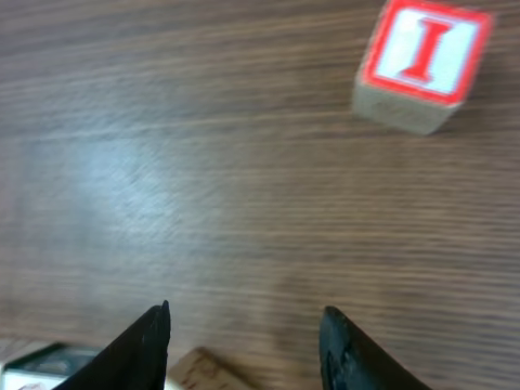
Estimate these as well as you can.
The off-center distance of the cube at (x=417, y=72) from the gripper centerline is 0.052 metres right.
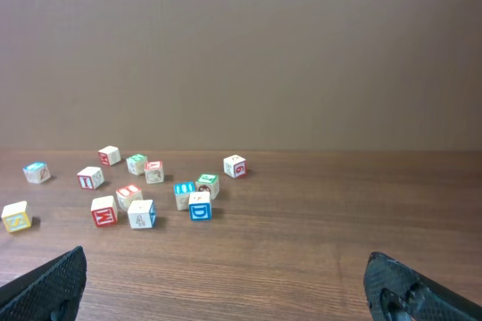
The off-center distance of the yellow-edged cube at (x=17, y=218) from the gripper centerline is 0.307 metres left.
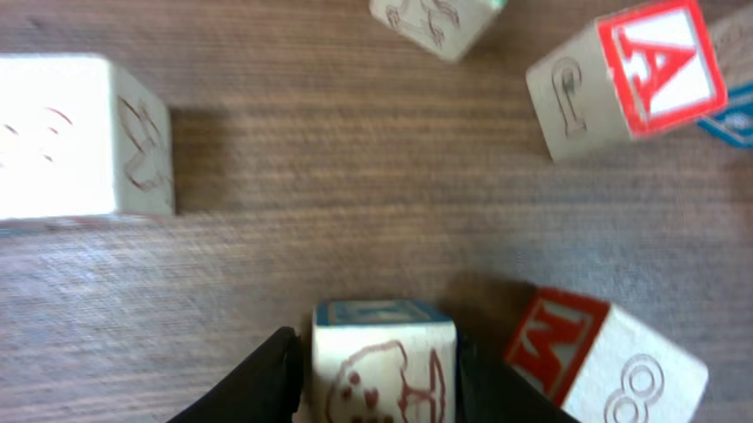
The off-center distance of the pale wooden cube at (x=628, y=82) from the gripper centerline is 0.059 metres right.
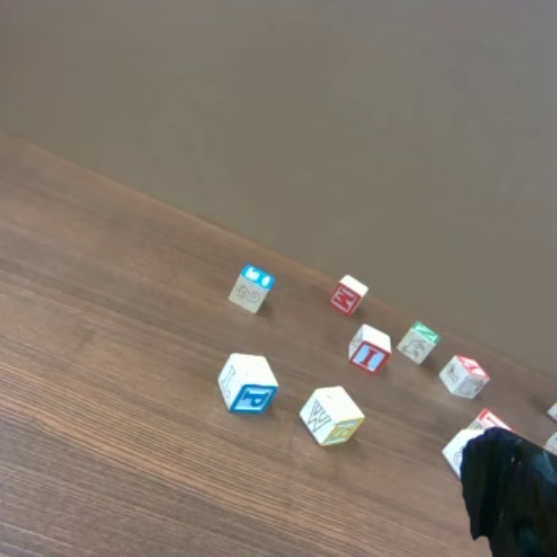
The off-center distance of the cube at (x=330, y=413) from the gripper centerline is 0.070 metres right.
